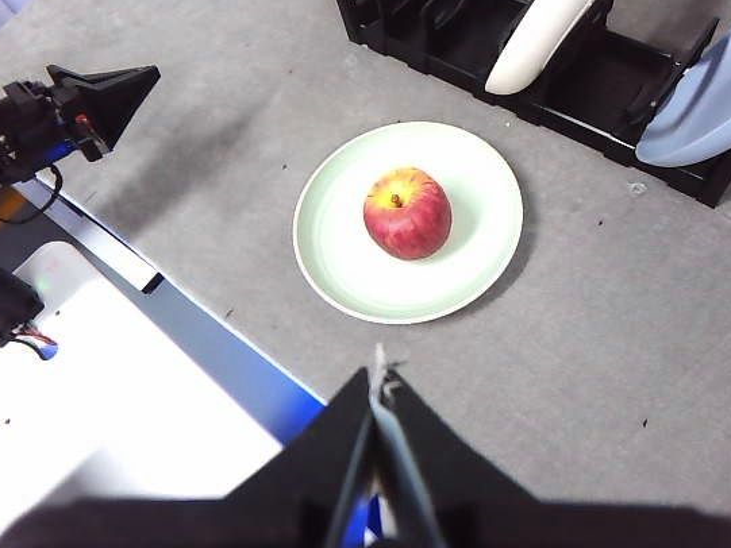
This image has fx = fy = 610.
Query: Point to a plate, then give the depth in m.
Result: (341, 227), 0.55 m
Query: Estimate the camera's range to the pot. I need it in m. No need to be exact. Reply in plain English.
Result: I can't answer that: there isn't a pot in the photo.
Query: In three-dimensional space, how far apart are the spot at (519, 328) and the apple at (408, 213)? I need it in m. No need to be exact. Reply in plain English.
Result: Roughly 0.13 m in a straight line.
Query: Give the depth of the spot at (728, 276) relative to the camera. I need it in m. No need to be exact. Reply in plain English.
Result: The spot at (728, 276) sits about 0.46 m away.
